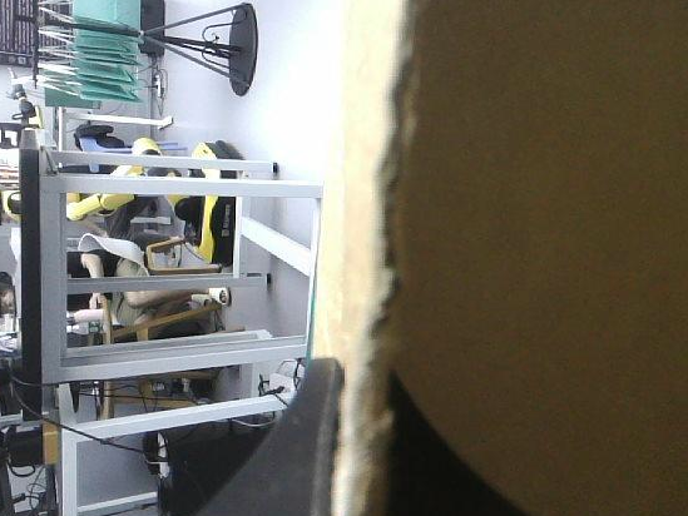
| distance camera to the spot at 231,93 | 3.65 m |
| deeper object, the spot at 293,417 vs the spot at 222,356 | The spot at 222,356 |
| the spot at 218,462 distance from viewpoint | 2.30 m |
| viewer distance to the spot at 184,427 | 2.27 m |
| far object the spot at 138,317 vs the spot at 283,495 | The spot at 138,317 |
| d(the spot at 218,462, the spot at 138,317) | 1.55 m |
